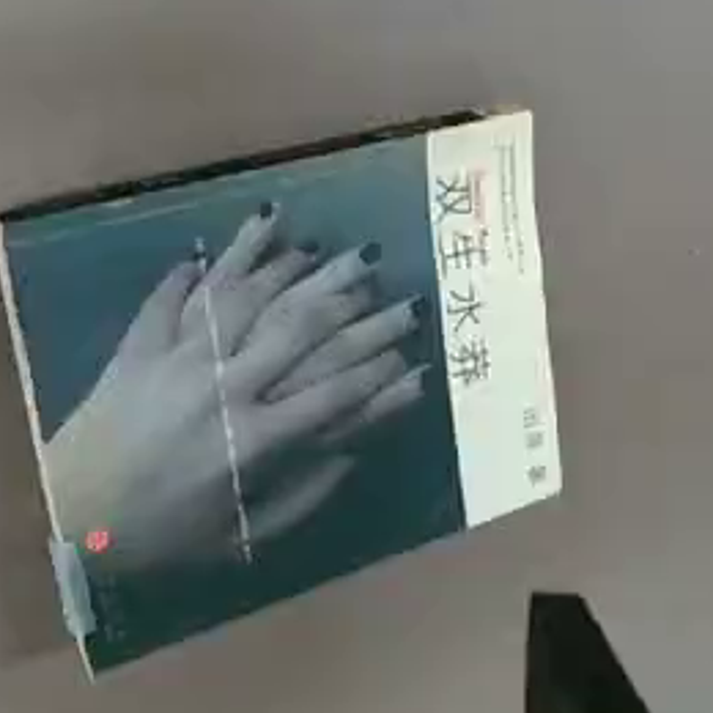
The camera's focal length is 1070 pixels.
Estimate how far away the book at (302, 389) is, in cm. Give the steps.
True size ~ 16.3 cm
Edges: (253, 158), (341, 574)
Apparent size = sqrt((341 - 253)**2 + (574 - 158)**2) = 425 px
Depth = focal length * true size / apparent size = 1070 * 16.3 / 425 = 41.0 cm
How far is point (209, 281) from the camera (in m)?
0.36
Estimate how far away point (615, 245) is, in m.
0.46
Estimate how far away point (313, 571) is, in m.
0.40
